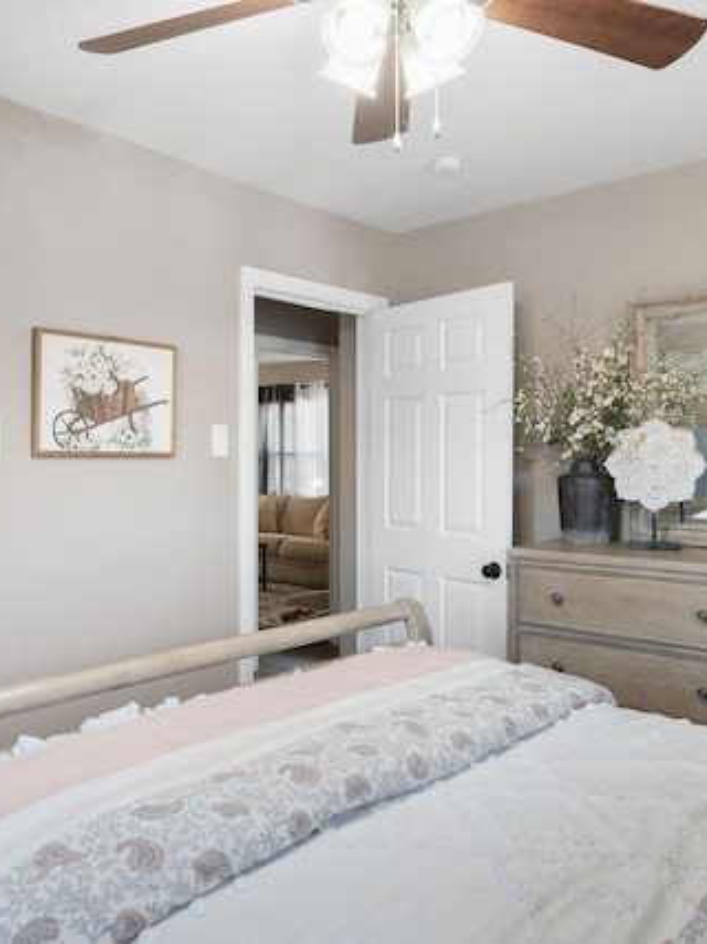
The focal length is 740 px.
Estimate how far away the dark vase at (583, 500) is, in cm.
285.0
